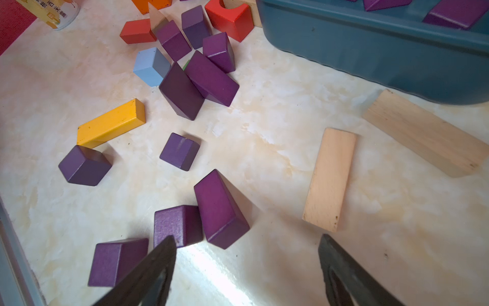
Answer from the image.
To stack the purple cube @ (85, 166) on top of the plain wood block @ (333, 162), which way across the picture must the purple cube @ (85, 166) be moved, right or left? Return JSON. -> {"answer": "right"}
Would a block dropped immediately to the image-right of the purple cube @ (85, 166) crowd the space between the purple cube @ (85, 166) and the plain wood block @ (333, 162)? Return JSON. -> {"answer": "yes"}
